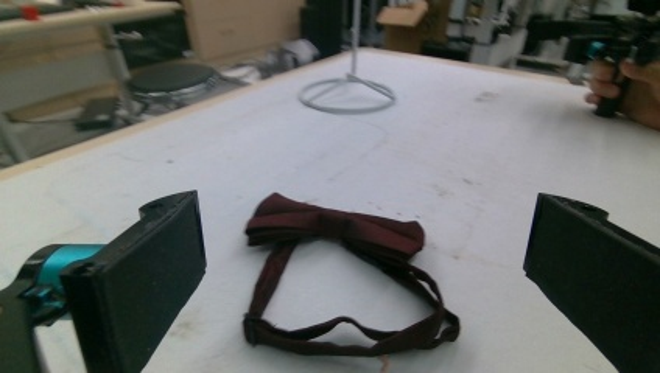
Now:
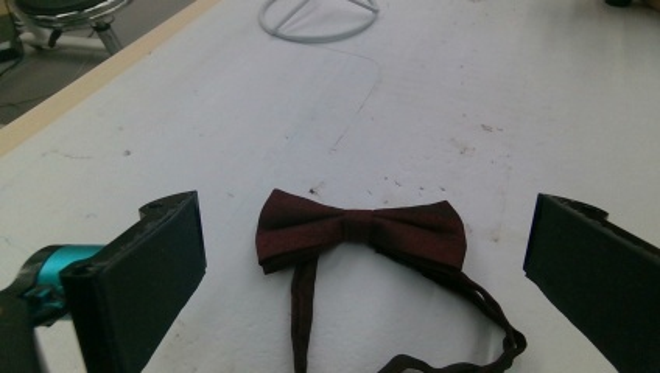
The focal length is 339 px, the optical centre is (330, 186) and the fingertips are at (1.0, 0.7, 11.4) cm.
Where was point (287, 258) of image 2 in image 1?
[270, 233]
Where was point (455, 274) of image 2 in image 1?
[404, 260]
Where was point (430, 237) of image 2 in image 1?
[391, 235]
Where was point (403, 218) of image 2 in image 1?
[372, 220]
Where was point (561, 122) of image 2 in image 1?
[536, 185]
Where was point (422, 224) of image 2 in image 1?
[387, 226]
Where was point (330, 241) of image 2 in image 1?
[308, 227]
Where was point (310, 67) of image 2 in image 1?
[330, 127]
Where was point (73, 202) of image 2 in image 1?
[118, 187]
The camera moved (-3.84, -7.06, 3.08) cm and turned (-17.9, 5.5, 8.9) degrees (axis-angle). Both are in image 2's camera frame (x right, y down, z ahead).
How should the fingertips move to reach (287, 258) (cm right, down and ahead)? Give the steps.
In image 1: (270, 233)
Lens distortion: small
Corrected for the turn = (270, 233) rotated by (17.9, -5.5, -8.9) degrees = (235, 138)
Parallax in y = 138 - 258 = -120 px
Pixels from centre = 138 - 186 = -48 px
Depth = (focal length · move down - pixels from centre · move ahead) / parallax = (339 · (-7.06) - (-48) · 3.08) / (-120) = (-2393.34 - (-147.84)) / (-120) = -2245.5 / (-120) = 18.7 cm
Right of the camera = (x - centre x) · depth / focal length = (287 - 330) · 18.7 / 339 = -2.4 cm
Down from the camera = (y - centre y) · depth / focal length = (258 - 186) · 18.7 / 339 = 4.0 cm
Offset = (right, down, depth) - fingertips = (-2.4, 4.0, 18.7) - (1.0, 0.7, 11.4) = (-3.4, 3.3, 7.3) cm
Would the fingertips close on that exact spot? no
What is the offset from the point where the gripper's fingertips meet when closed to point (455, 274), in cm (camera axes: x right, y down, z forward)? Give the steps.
In image 1: (404, 260)
Lens distortion: small
Corrected for the turn = (404, 260) rotated by (17.9, -5.5, -8.9) degrees = (372, 143)
Parallax in y = 143 - 274 = -131 px
Pixels from centre = 143 - 186 = -43 px
Depth = (focal length · move down - pixels from centre · move ahead) / parallax = (339 · (-7.06) - (-43) · 3.08) / (-131) = (-2393.34 - (-132.44)) / (-131) = -2260.9 / (-131) = 17.3 cm
Right of the camera = (x - centre x) · depth / focal length = (455 - 330) · 17.3 / 339 = 6.4 cm
Down from the camera = (y - centre y) · depth / focal length = (274 - 186) · 17.3 / 339 = 4.5 cm
Offset = (right, down, depth) - fingertips = (6.4, 4.5, 17.3) - (1.0, 0.7, 11.4) = (5.4, 3.8, 5.9) cm
Would the fingertips close on that exact spot? no
